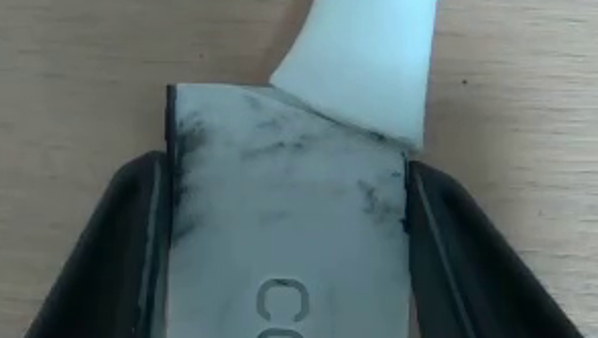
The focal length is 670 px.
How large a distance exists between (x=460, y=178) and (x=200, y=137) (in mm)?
59

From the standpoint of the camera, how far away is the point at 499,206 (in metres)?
0.148

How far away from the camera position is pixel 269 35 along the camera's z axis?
0.147 meters

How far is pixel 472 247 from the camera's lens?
4.20 inches

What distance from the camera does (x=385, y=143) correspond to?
126mm

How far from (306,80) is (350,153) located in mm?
16

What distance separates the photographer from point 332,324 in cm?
12.0

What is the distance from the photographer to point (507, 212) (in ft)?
0.485

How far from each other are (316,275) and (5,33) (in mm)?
86

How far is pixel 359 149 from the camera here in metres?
0.124

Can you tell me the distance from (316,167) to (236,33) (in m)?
0.042

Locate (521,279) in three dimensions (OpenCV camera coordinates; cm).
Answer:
(3.2, 1.6, 9.9)

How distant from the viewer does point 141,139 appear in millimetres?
141

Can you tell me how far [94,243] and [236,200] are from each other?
1.20 inches

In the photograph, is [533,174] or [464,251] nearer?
[464,251]

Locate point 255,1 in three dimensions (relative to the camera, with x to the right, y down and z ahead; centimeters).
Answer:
(-1.0, -3.7, 14.8)

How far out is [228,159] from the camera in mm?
121

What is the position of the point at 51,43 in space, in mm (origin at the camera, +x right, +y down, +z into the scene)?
(-54, -27, 142)

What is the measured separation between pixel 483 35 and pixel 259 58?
50 millimetres
